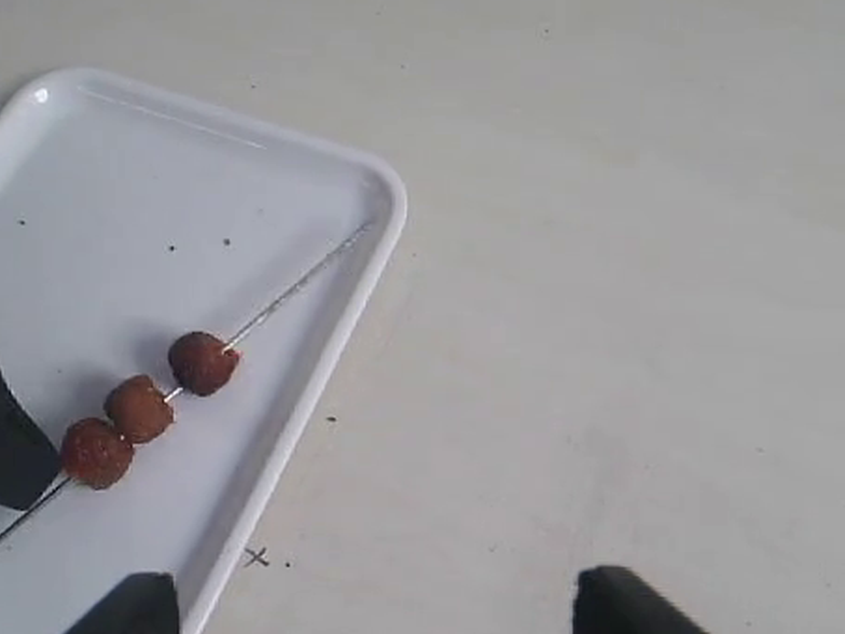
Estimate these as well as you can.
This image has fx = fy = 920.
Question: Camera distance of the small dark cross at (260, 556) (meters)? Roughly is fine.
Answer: 0.34 m, roughly.

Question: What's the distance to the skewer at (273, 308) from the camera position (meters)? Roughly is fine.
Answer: 0.38 m or so.

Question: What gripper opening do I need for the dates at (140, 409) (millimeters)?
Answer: Looks like 20 mm.

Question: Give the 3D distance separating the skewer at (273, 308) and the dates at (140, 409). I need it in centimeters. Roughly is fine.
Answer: ~7 cm

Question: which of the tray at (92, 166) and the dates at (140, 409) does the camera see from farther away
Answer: The tray is more distant.

